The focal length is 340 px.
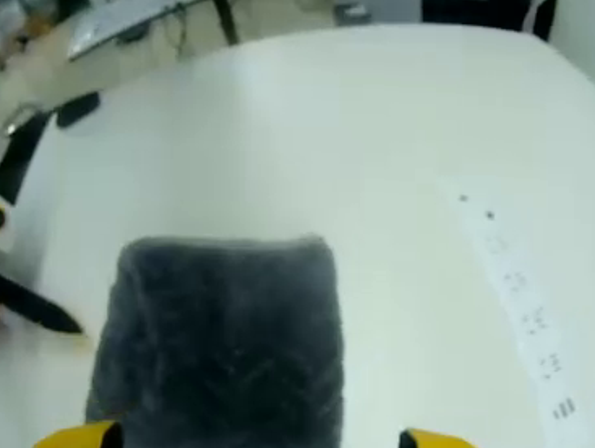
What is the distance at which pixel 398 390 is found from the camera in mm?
231

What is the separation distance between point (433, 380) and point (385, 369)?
1.63 inches

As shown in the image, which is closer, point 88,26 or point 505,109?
point 505,109

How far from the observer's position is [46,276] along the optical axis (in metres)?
0.320

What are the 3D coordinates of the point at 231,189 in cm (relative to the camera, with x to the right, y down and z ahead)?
(-7.1, -3.9, 36.7)

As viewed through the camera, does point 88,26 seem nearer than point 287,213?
No

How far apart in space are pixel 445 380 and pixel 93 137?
577 millimetres

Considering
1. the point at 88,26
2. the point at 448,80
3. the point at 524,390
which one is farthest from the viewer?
the point at 88,26

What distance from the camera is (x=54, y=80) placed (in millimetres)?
2778

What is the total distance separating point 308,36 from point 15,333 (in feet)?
2.240

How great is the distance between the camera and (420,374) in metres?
0.237

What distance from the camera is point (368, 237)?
31.5cm

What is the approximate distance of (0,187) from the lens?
45.4 centimetres

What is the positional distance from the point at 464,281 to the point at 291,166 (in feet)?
0.711

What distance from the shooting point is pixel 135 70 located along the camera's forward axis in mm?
2365

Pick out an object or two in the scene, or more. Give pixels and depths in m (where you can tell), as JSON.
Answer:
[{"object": "white bench", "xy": [391, 163], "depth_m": 0.371}, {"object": "gray towel", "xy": [221, 349]}]

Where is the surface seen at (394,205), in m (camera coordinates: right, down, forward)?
(0.098, -0.020, 0.336)

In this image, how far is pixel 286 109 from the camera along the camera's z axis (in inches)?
17.61
